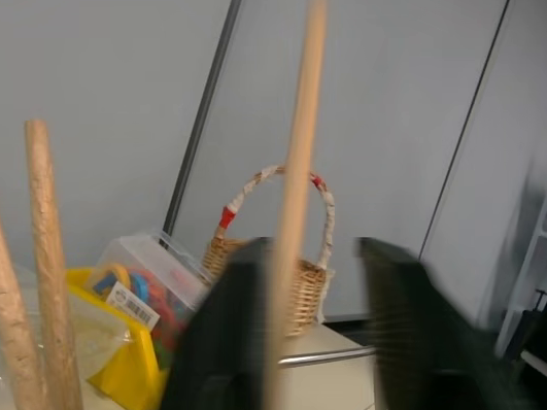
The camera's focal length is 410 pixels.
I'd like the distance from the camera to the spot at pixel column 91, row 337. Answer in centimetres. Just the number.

32.8

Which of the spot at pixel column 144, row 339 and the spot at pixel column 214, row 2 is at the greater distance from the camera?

spot at pixel column 214, row 2

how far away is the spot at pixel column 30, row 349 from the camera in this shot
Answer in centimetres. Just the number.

9.0

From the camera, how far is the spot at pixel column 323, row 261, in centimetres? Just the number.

66.9

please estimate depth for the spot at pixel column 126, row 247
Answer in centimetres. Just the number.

36.3

